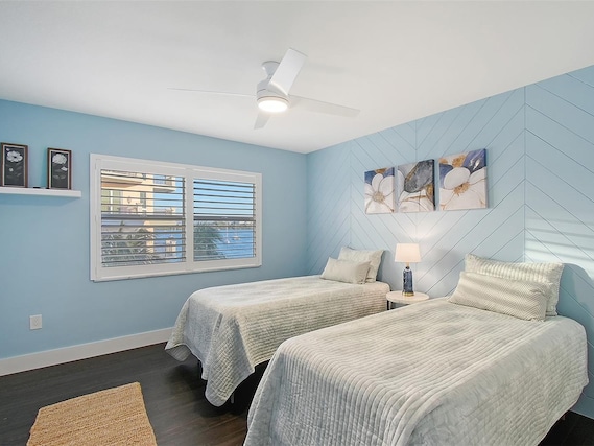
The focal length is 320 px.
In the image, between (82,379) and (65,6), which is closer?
(65,6)

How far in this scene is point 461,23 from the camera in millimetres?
1753

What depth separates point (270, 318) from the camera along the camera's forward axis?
8.25 feet

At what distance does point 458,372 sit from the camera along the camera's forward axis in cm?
137

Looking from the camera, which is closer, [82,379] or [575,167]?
[575,167]

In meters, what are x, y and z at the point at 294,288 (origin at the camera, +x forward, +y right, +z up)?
(3.20, -0.02, -0.67)

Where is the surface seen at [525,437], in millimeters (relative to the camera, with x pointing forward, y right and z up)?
(1400, 1044, -976)

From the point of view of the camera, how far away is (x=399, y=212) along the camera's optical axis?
355 centimetres

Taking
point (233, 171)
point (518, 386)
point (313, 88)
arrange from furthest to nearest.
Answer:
1. point (233, 171)
2. point (313, 88)
3. point (518, 386)

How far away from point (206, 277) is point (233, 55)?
2.68 meters

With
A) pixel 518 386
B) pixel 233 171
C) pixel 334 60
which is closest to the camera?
pixel 518 386

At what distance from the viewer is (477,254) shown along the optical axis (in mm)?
2853

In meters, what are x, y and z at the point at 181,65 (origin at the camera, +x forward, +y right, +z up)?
(2.27, -0.82, 1.12)

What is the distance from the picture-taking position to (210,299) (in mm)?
2770

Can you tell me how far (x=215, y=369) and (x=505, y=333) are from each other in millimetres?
1926

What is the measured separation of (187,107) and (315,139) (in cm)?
168

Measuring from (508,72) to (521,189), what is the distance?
93cm

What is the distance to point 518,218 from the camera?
102 inches

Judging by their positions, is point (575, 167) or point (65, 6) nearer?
point (65, 6)

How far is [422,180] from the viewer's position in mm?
3294

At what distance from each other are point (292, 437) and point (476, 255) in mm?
2239

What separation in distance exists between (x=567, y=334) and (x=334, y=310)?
1677mm

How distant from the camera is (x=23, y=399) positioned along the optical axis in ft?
8.15
